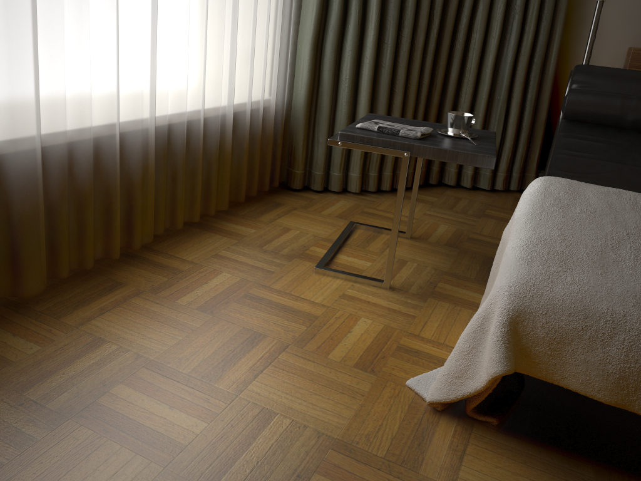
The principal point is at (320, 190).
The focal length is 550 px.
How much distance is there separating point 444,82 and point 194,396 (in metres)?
2.32

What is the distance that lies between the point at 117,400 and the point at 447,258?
4.59 feet

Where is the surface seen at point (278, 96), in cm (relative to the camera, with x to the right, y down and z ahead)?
(-21, -46, 268)

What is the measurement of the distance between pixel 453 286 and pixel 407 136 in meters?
0.58

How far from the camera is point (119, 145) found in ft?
5.74

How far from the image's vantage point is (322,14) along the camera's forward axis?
2696mm

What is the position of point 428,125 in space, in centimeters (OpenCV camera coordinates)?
(42, -25, 216)

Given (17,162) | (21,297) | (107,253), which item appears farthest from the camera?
(107,253)

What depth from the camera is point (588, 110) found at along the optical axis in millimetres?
2246

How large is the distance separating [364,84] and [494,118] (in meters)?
0.88

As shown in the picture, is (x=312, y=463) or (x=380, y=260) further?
(x=380, y=260)

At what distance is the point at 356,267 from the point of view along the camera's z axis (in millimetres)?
2074

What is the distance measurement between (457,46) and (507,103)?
0.47 m

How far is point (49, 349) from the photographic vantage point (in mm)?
1412

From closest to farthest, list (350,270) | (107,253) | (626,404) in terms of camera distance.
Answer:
(626,404) → (107,253) → (350,270)

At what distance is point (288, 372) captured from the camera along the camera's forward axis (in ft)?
4.66

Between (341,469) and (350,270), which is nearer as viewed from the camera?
(341,469)

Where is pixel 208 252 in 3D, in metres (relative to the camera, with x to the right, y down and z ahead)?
(-0.42, 0.23, 2.07)

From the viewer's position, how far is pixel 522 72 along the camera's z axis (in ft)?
10.1

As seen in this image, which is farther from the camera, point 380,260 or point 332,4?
point 332,4

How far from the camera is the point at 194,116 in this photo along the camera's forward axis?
2116 mm

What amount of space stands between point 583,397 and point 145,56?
5.35ft

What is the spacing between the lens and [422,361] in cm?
153
